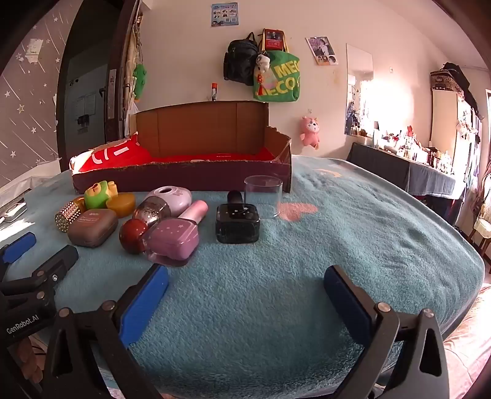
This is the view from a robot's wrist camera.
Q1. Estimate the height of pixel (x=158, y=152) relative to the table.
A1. 20 millimetres

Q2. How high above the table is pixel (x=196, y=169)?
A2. 32 millimetres

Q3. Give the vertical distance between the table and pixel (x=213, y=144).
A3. 32 millimetres

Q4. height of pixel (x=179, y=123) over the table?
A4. 92 millimetres

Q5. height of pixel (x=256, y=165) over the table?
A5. 37 millimetres

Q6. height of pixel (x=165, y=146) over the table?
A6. 34 millimetres

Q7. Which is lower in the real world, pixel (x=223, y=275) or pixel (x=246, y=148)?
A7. pixel (x=223, y=275)

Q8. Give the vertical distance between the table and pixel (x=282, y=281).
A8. 0 millimetres

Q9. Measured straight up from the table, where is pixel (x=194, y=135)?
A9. 59 millimetres

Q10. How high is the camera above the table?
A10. 86 millimetres

